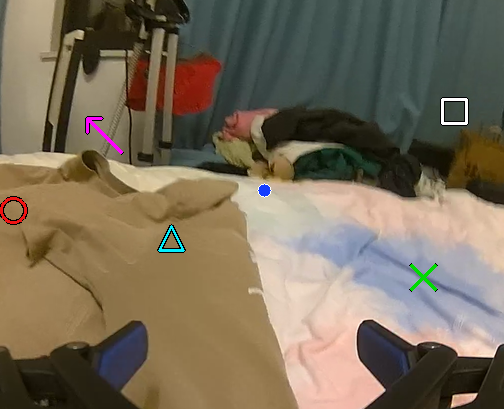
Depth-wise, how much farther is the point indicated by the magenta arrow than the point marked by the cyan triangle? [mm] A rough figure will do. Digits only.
1364
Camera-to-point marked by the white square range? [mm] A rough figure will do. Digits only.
1549
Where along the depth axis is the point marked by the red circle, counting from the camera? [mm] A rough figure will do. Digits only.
405
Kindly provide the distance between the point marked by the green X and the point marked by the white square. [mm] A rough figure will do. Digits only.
1418
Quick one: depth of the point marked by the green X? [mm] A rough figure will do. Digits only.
462
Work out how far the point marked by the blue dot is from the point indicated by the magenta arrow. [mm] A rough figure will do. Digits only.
1507
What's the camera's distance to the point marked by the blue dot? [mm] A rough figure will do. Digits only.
608
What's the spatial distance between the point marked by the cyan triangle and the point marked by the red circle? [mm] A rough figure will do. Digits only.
217
